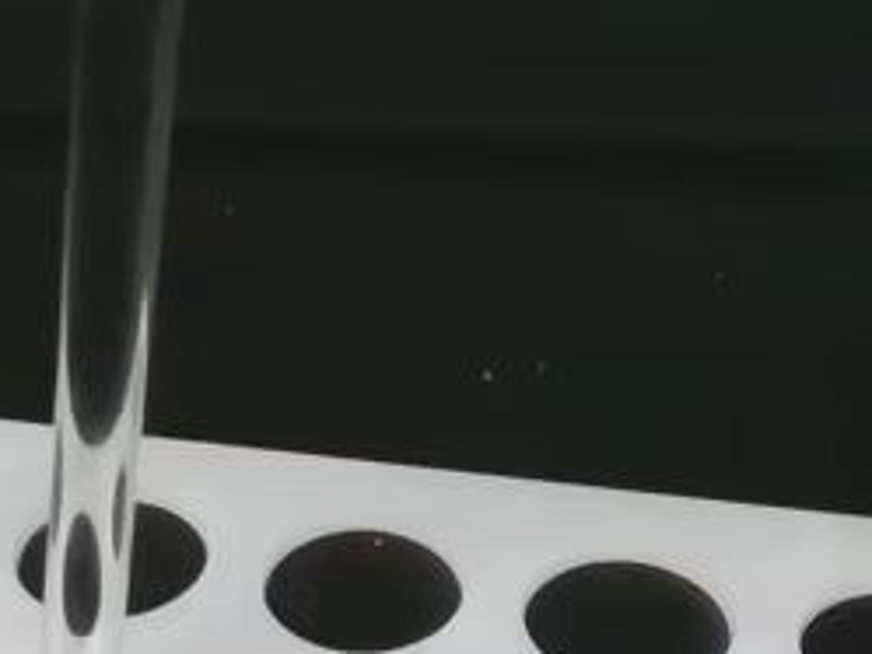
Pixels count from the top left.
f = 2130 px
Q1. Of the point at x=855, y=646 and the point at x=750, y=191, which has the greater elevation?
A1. The point at x=855, y=646.

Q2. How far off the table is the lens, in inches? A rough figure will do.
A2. Approx. 10 inches.

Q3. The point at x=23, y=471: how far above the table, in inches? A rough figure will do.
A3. Approx. 3 inches.

